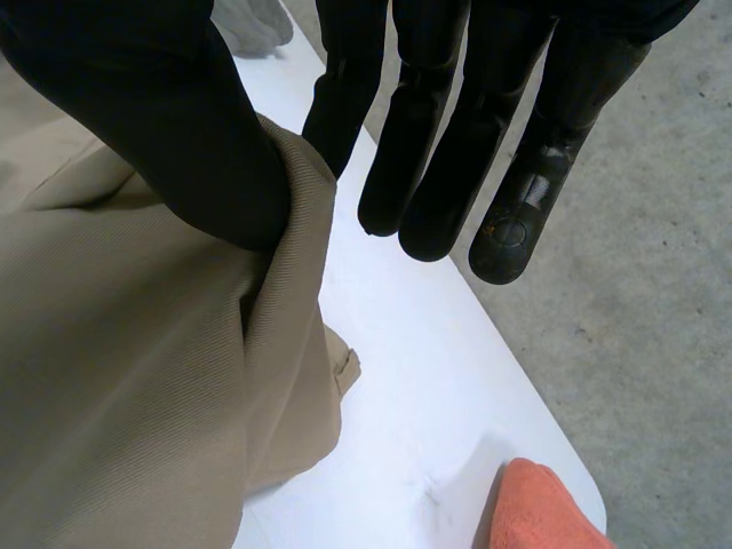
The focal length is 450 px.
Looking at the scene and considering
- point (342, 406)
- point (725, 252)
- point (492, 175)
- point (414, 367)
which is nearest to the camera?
point (342, 406)

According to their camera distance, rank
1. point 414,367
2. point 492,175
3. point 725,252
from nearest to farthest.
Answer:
point 414,367 → point 725,252 → point 492,175

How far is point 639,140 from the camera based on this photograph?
59.6 cm

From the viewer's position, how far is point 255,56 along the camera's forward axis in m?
0.601

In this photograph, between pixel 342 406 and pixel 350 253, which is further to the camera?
pixel 350 253

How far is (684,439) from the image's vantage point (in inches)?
24.28

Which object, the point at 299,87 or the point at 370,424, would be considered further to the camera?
the point at 299,87

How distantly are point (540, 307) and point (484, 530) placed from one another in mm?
374

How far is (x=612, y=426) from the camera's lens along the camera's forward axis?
66.0 cm

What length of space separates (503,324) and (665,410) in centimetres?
24.5

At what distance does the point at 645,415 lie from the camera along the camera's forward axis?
0.637 metres

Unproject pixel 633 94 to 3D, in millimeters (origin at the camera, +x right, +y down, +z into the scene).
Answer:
(360, -235, 593)

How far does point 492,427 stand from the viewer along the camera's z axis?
20.71 inches

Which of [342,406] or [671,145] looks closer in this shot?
[342,406]

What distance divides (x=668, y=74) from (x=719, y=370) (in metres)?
0.390

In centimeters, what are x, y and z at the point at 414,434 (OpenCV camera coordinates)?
(4.8, 14.8, 40.9)

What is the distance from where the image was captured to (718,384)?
58.9cm

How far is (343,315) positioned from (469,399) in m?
0.200

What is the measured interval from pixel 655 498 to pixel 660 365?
0.199 metres

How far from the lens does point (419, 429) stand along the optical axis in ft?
1.366

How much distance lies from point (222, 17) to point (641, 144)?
56.1cm

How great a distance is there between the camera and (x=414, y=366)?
47.2 cm

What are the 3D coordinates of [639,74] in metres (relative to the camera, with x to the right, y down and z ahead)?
(0.365, -0.258, 0.586)
